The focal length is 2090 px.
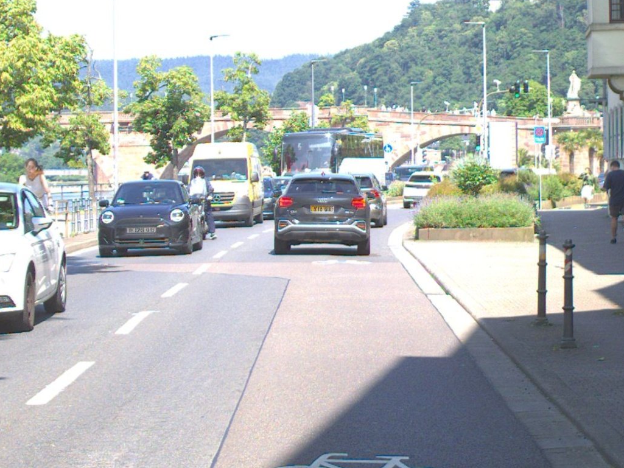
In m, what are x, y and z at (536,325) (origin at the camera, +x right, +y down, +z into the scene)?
(2.03, 0.83, 18.94)

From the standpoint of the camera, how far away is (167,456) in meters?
11.1

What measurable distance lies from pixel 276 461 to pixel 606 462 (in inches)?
68.2

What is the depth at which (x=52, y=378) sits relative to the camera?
14821mm

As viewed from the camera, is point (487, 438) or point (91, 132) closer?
point (487, 438)

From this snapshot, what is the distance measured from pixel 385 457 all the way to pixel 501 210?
33.4 meters

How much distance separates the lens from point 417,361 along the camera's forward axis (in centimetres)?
1637

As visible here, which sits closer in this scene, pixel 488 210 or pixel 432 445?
pixel 432 445

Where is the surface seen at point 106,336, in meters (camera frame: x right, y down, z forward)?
(-1.83, 0.90, 18.66)

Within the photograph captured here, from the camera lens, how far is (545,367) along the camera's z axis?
1581 cm

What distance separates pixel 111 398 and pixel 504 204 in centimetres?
3110

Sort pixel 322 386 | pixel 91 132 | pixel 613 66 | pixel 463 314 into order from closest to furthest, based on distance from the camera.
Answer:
pixel 322 386, pixel 463 314, pixel 613 66, pixel 91 132

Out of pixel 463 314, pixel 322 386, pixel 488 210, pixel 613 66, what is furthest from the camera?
pixel 613 66

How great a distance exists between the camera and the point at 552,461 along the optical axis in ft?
36.2

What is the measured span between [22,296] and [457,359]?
5.19 meters

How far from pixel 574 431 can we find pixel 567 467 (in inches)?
56.4

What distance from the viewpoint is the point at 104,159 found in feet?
249

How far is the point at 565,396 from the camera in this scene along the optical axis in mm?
14052

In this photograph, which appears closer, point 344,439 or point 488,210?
point 344,439

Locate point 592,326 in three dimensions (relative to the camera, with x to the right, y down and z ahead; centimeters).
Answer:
(252, 82, 1874)

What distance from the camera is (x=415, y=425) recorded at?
12457 mm

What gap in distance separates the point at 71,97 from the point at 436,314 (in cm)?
4257

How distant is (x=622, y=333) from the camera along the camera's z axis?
59.0ft
